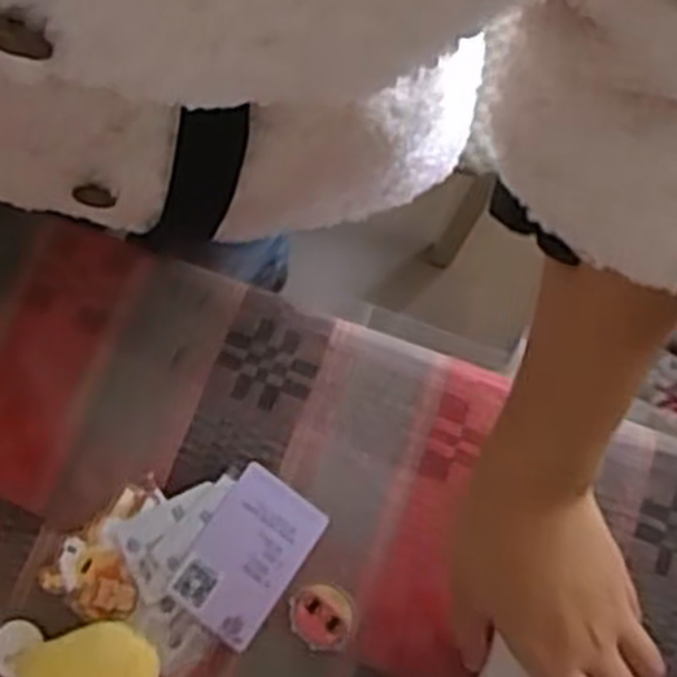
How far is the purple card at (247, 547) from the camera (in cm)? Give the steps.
Edge pixels: (290, 487), (198, 624)
Actual size ≈ 9.0 cm
Apparent size = √((290 − 198)² + (624 − 487)²) = 165 px
Focal length ≈ 1000 px
Depth = focal length × actual size / apparent size = 1000 × 9.0 / 165 = 54.5 cm
